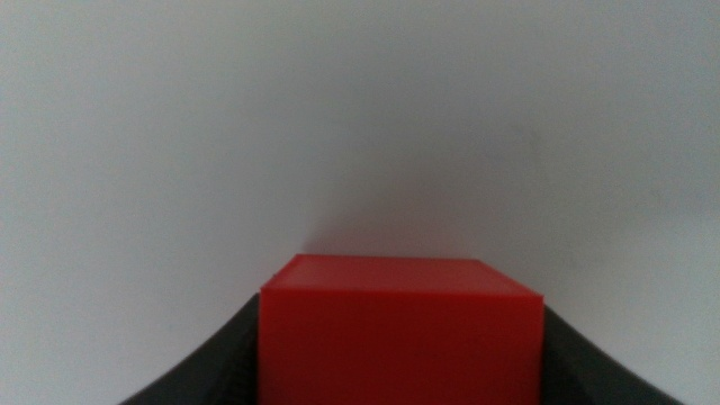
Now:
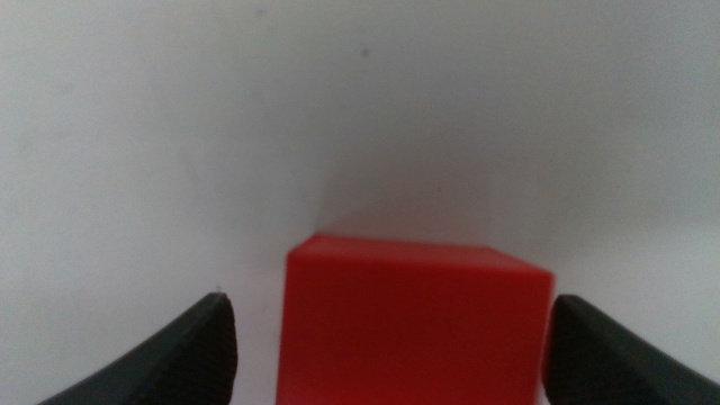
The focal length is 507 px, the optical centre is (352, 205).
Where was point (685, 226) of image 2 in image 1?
out of view
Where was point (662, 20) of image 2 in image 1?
out of view
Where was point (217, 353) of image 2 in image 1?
on the gripper
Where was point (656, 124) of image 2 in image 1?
out of view
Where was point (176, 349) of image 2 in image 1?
on the gripper
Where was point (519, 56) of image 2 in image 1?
out of view
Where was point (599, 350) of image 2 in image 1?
on the gripper
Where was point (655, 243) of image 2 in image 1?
out of view
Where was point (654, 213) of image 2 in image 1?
out of view
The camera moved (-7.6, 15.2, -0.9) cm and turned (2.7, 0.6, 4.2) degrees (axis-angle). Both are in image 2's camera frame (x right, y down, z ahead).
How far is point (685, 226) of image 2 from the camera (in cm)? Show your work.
Same point in image 1: out of view, so can't triangulate
Estimated depth ≈ 13.7 cm
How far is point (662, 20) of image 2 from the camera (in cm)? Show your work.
Same point in image 1: out of view, so can't triangulate
Estimated depth ≈ 13.7 cm
